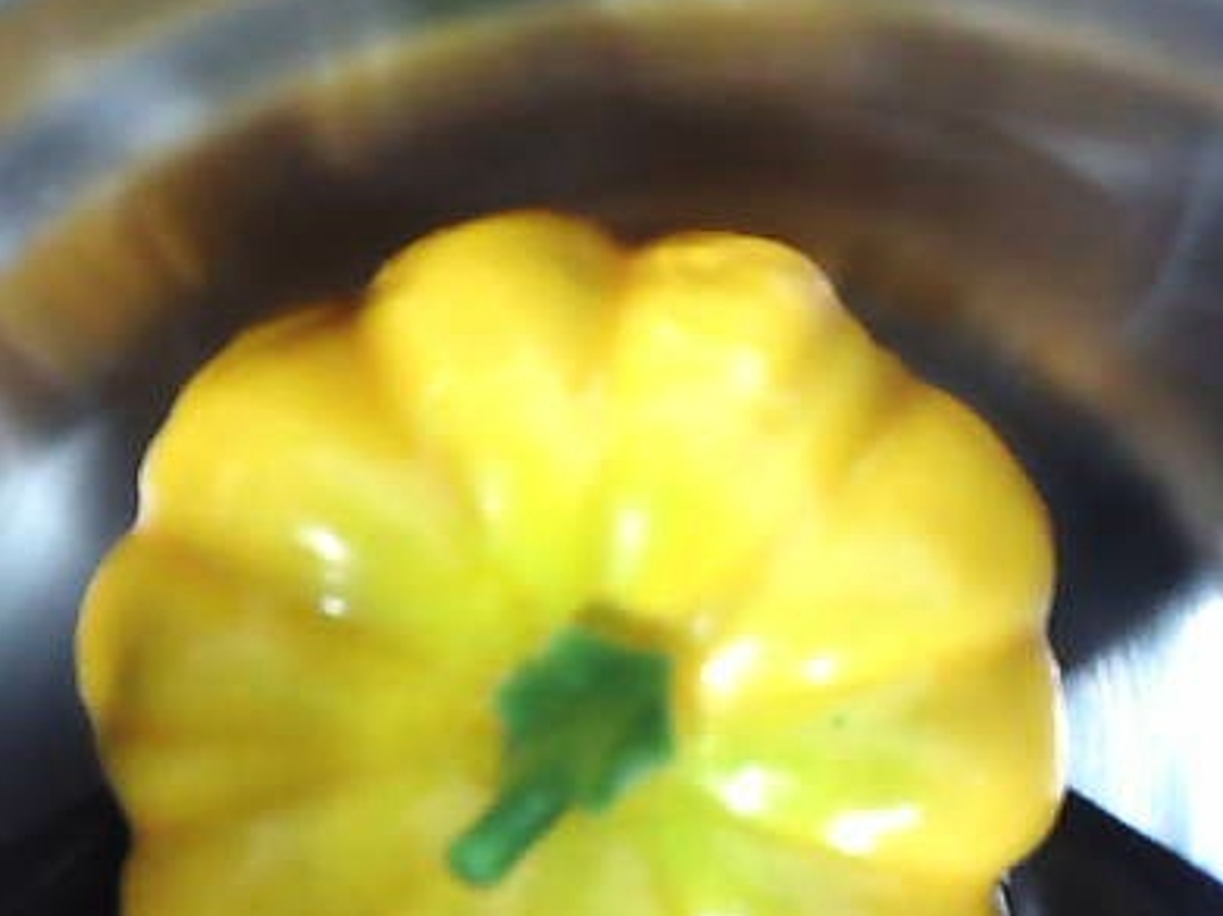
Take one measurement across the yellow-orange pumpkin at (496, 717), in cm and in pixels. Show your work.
Real span ≈ 7.0 cm
Endpoints: (95, 717), (1055, 717)
Span in the image = 1055 − 95 = 960 px
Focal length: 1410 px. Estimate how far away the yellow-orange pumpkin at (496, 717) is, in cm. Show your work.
Distance from the camera = focal length × real span / span in the image = 1410 × 7.0 / 960 = 10.3 cm
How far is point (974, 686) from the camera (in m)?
0.101
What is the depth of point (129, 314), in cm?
11.7
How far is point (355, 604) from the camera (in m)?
0.104
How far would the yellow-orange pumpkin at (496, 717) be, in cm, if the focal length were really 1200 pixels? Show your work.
Distance from the camera = focal length × real span / span in the image = 1200 × 7.0 / 960 = 8.8 cm
